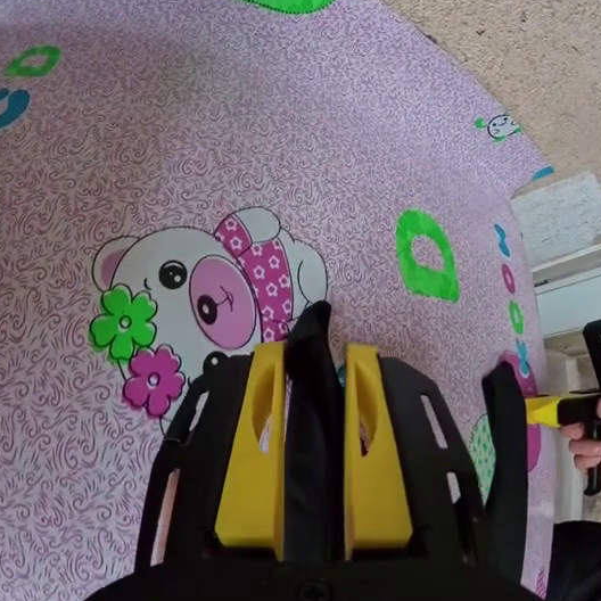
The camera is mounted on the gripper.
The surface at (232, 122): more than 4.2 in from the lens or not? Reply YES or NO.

YES.

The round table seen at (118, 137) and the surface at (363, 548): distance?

Approx. 7.9 in.

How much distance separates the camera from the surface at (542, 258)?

Approx. 22.3 in.

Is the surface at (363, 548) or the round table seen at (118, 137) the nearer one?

The surface at (363, 548).

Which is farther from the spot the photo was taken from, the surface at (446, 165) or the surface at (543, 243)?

The surface at (543, 243).

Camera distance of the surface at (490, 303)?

Approx. 10.5 in.

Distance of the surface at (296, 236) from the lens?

Approx. 7.0 in.

